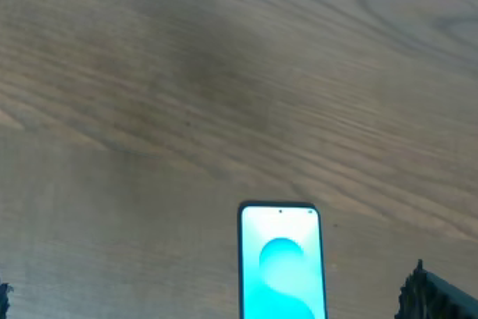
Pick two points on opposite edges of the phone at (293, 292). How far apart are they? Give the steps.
Real span ≈ 7.5 cm
Endpoints: (239, 294), (324, 292)
Span in pixels = √((324 - 239)² + (294 - 292)²) = 85 px
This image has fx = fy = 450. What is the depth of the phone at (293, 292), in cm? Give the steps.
Depth = focal length · real span / span in pixels = 450 · 7.5 / 85 = 39.7 cm
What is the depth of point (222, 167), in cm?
40.7
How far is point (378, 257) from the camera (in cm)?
41.8
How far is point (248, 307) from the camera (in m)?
0.37
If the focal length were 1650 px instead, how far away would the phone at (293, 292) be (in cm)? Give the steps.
Depth = focal length · real span / span in pixels = 1650 · 7.5 / 85 = 145.6 cm
